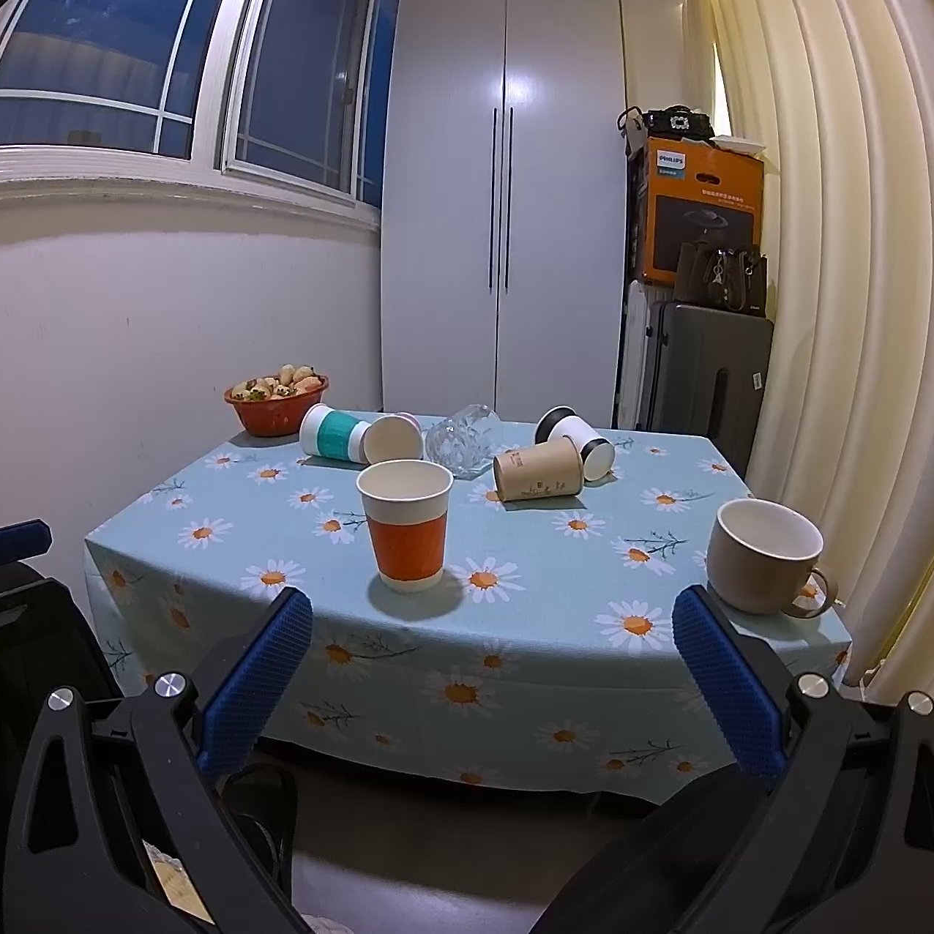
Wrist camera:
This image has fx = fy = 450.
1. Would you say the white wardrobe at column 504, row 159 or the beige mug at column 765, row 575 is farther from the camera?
the white wardrobe
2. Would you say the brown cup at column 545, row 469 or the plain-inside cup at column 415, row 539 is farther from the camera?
the brown cup
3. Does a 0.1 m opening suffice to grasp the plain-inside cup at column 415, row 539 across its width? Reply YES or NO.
YES
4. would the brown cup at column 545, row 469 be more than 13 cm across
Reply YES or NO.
NO
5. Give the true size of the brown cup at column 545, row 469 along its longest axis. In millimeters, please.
approx. 97 mm
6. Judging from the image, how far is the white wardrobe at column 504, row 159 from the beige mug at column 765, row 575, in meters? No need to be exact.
approx. 1.80 m
